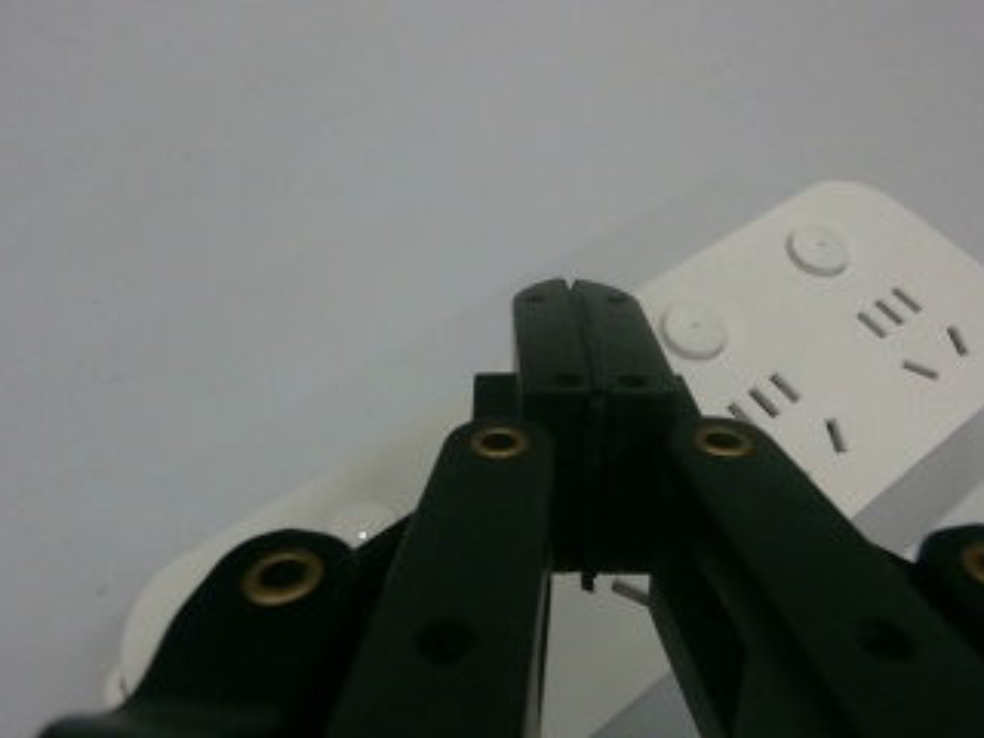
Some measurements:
Prompt: Would you mind estimating how wide the round button at pixel 819,247 is? Give it in inches. Leave out the unit.
Response: 0.6

Prompt: Distance between the round button at pixel 819,247 and the power strip at pixel 847,336 please
Give it in inches. Leave out the unit.
Response: 1.0

